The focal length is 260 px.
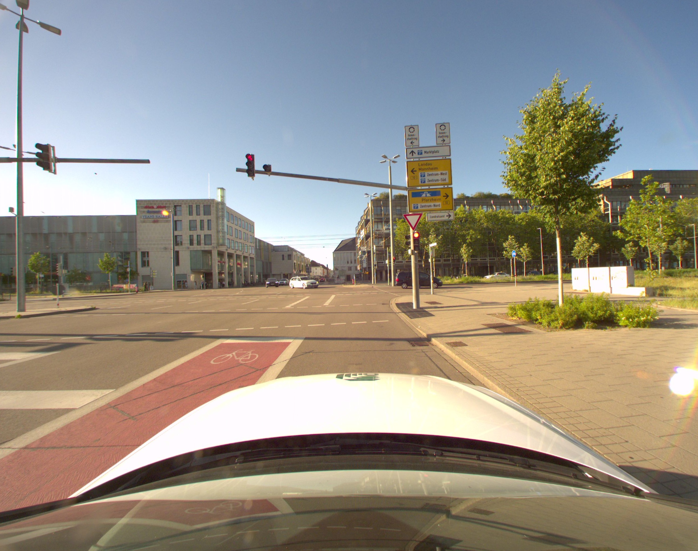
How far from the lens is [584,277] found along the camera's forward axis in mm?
15559

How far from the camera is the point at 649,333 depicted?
17.4ft

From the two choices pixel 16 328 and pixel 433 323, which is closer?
pixel 433 323

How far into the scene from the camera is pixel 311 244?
33.9 metres

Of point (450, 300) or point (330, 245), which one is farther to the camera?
point (330, 245)

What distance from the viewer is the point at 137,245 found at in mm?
60142

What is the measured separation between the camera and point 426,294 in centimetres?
1801

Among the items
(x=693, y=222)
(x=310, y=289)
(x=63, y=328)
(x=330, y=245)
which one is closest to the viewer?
(x=63, y=328)

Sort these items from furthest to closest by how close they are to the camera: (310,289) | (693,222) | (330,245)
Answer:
(693,222)
(330,245)
(310,289)

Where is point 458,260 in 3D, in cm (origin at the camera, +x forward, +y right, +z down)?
(6853, 2752, -355)

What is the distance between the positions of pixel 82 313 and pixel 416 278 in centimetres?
2279

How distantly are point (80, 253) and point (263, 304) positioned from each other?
72665mm

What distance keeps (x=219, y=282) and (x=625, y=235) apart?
268ft

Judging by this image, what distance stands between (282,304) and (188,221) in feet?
198

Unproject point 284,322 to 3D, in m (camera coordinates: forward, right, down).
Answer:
(8.44, -2.24, 1.57)

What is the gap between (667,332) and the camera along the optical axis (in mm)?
5268

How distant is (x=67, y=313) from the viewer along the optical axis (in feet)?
39.3

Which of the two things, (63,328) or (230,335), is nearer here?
(230,335)

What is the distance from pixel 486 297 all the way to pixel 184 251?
66.6 metres

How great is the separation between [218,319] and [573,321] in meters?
10.8

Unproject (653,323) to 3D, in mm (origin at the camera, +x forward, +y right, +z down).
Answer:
(6212, 7139, 1158)

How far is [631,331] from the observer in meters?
5.49

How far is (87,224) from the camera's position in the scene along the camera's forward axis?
196 ft
